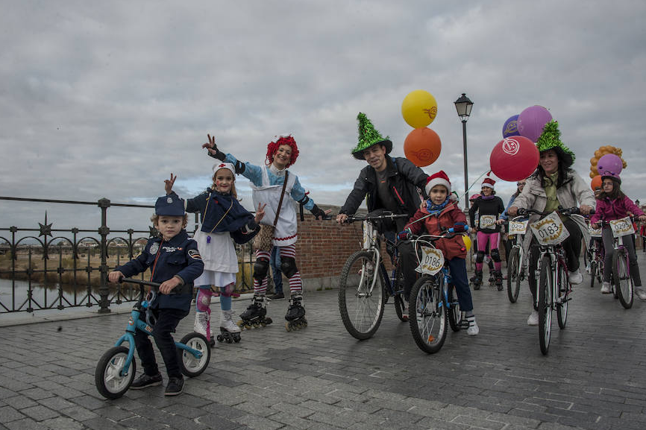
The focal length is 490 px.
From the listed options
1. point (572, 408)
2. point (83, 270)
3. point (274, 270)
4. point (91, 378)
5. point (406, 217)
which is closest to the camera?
point (572, 408)

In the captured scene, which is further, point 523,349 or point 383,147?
point 383,147

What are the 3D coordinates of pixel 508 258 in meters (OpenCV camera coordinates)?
(3.40, 0.79, 9.08)

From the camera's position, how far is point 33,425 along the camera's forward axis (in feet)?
9.00

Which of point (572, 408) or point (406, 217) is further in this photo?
point (406, 217)

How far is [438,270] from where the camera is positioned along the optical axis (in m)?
4.72

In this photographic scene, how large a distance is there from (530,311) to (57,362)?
5923 millimetres

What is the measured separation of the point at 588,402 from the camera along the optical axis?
307cm

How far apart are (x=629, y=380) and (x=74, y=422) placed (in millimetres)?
3658

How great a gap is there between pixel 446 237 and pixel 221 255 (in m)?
2.24

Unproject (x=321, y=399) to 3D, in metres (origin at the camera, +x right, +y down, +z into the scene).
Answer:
(-0.01, 1.19, 3.19)

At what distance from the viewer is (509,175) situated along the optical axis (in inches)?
239

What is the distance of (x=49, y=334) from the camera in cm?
558

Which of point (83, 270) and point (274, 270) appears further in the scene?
point (274, 270)

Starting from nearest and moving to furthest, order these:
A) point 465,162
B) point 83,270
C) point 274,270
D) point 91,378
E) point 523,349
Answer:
point 91,378
point 523,349
point 83,270
point 274,270
point 465,162

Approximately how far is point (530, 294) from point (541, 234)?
181 inches

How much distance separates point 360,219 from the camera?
529 centimetres

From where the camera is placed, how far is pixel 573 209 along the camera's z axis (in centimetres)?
488

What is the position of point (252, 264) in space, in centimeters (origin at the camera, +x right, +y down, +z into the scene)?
(-136, 95, 953)

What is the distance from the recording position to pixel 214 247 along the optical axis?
493 centimetres

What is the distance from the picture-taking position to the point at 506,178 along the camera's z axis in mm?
6175

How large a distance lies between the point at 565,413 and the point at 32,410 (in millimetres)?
3163

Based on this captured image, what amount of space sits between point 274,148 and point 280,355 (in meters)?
2.59
